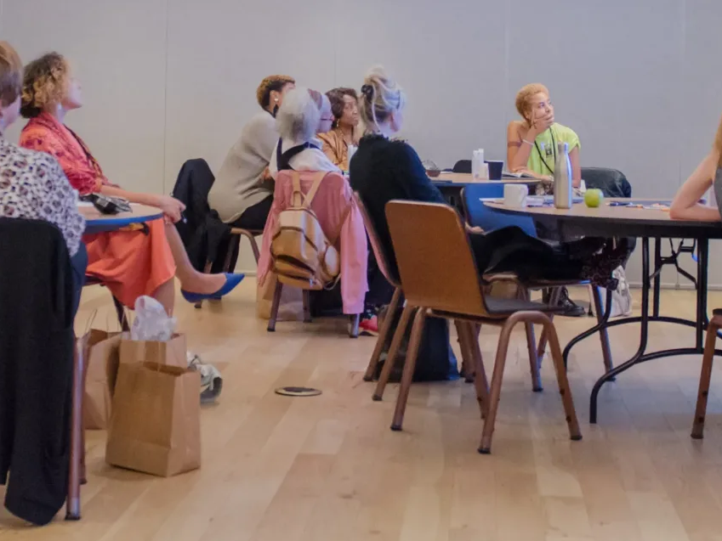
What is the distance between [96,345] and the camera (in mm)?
3759

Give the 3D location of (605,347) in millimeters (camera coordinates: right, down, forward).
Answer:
(961, 303, 5026)

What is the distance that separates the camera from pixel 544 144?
23.1 ft

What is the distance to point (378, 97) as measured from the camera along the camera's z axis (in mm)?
4587

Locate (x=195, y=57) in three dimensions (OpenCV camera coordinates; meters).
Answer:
(-1.15, -1.48, 8.79)

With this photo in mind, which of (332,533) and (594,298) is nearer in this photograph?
(332,533)

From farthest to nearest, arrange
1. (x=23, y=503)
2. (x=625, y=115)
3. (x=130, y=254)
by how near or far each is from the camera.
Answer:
(x=625, y=115) → (x=130, y=254) → (x=23, y=503)

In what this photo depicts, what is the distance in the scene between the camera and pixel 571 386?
4.91 metres

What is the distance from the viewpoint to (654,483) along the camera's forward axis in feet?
11.4

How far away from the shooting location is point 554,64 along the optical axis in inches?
333

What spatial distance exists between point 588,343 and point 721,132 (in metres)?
2.23

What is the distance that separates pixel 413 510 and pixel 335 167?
3169mm

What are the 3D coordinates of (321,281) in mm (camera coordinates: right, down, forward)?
(-191, 52, 6087)

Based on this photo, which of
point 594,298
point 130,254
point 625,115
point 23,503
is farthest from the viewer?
point 625,115

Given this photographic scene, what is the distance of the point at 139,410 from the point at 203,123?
18.2ft

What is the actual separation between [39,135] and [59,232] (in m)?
1.60

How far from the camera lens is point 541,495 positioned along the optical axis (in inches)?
132

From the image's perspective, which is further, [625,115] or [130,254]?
[625,115]

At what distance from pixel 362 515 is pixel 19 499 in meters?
0.82

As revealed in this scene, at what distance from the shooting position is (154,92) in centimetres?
886

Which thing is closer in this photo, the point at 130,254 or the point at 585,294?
the point at 130,254

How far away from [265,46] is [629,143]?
254 centimetres

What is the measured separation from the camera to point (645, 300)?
14.5 ft
